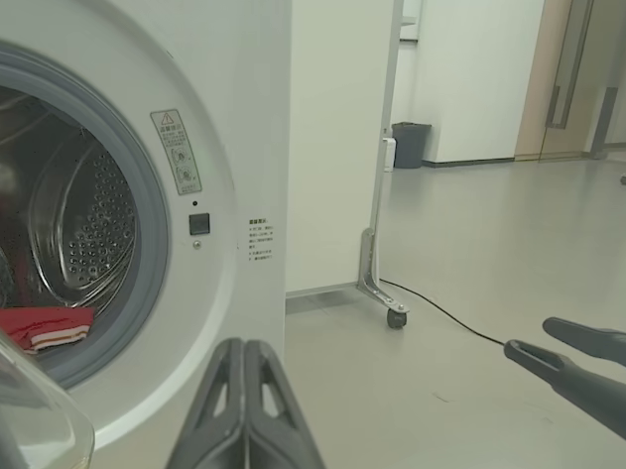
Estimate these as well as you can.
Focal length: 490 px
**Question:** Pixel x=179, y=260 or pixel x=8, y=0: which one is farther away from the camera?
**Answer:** pixel x=179, y=260

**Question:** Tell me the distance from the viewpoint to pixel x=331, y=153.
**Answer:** roughly 120 cm

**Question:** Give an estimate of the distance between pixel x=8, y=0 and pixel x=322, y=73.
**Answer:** roughly 84 cm

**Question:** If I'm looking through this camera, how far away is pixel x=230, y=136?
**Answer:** roughly 44 cm

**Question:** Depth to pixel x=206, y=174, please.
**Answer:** roughly 45 cm

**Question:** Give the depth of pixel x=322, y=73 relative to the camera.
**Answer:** roughly 113 cm

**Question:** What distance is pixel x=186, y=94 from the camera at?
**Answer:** roughly 42 cm

